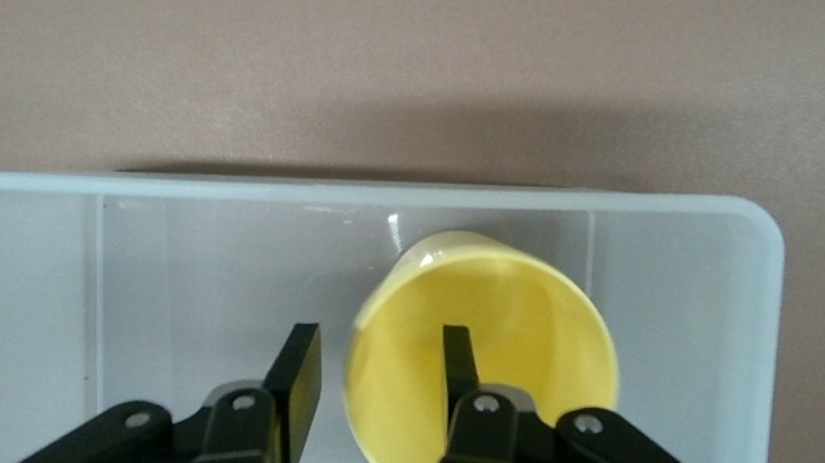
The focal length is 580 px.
From the viewpoint of this photo, the yellow cup located at <541, 341> is 20.8 cm away.
Measured left/right from the fingertips, the yellow cup located at <541, 341> sits 5.6 cm right.
